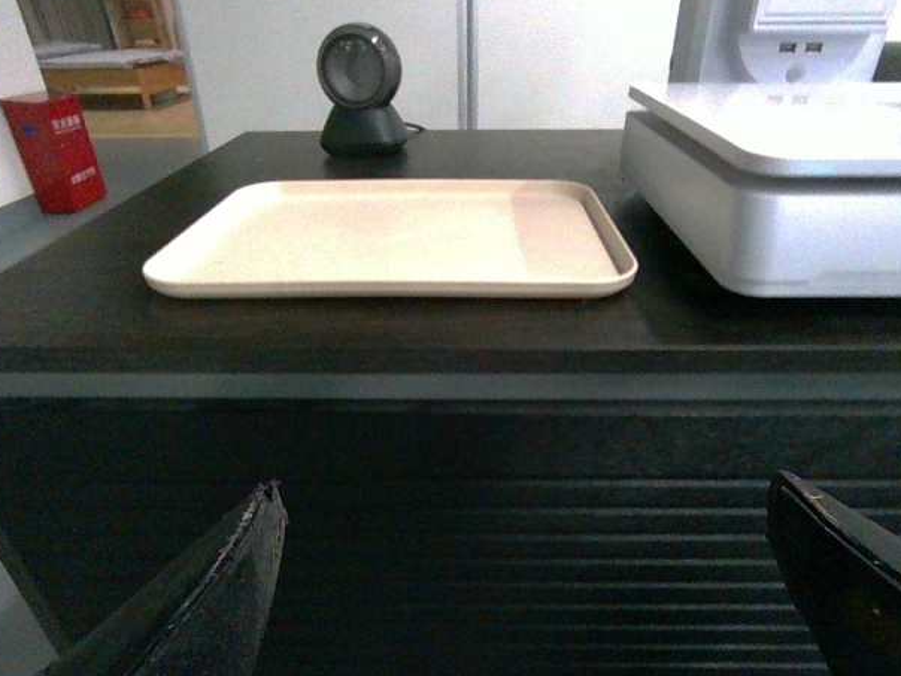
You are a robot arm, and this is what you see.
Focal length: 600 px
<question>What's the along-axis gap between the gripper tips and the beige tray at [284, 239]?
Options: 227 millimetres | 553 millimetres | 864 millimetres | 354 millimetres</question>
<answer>354 millimetres</answer>
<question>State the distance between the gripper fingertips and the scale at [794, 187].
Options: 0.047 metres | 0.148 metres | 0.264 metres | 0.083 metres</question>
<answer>0.264 metres</answer>
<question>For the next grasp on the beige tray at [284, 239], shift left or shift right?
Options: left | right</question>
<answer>left</answer>
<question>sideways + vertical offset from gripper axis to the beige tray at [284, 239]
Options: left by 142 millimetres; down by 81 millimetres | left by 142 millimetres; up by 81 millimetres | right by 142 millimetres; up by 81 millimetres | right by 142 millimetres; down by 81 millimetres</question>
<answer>left by 142 millimetres; down by 81 millimetres</answer>
